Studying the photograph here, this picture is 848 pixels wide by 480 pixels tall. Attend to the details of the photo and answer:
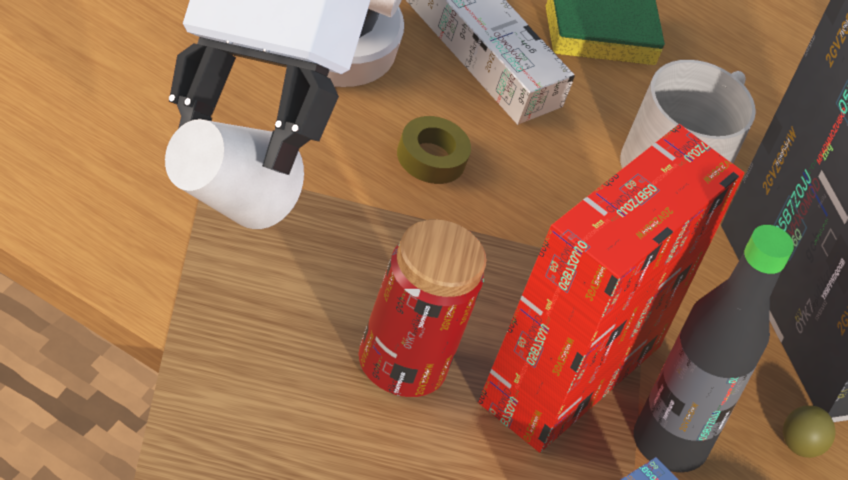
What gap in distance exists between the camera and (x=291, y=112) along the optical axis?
1818mm

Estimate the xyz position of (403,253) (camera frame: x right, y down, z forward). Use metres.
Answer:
(-0.015, 0.010, 1.842)

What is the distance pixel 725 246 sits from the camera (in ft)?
6.937

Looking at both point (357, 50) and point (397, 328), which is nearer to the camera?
point (397, 328)

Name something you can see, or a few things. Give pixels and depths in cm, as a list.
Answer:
- sponge [606,29]: 221.5 cm
- ball [809,431]: 195.5 cm

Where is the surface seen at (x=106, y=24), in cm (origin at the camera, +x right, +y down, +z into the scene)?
(-25.9, -17.6, 211.3)

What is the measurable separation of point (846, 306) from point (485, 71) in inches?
15.13

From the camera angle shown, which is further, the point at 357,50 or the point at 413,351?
the point at 357,50

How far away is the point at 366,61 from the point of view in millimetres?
2111

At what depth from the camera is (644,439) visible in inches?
76.30

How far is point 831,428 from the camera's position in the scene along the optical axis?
6.438 feet

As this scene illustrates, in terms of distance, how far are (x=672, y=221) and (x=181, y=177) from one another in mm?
346

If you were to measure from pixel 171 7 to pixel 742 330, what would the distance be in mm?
593

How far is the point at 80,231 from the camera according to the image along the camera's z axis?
1.960 meters

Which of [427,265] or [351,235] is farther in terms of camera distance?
[351,235]

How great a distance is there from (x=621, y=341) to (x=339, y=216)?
10.41 inches

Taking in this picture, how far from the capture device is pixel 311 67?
5.954 feet

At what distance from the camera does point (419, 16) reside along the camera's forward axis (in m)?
2.210
